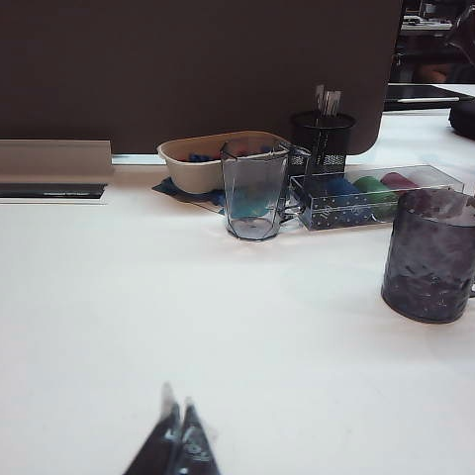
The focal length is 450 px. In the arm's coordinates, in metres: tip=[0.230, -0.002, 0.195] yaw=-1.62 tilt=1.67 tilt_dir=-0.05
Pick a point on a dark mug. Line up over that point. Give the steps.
Dark mug: at (439, 256)
Going straight down, the gripper lands: below the image
Offset right in the image ≈ 0.181 m
Offset up in the image ≈ 0.258 m
Image right, in the arm's axes = (cos(yaw), sin(yaw)) = (cos(-1.62), sin(-1.62)) = (-0.049, -0.999)
Image up, in the arm's axes = (-sin(yaw), cos(yaw)) = (0.999, -0.049)
Move = offset right × image right + offset up × image up = 0.181 × (-0.049, -0.999) + 0.258 × (0.999, -0.049) = (0.249, -0.193) m
New position = tip + move = (0.230, -0.002) + (0.249, -0.193) = (0.479, -0.195) m
Length of the move = √(0.249² + (-0.193)²) = 0.315 m
Lined up already (within 0.02 m)? 0.315 ≥ 0.02, so no
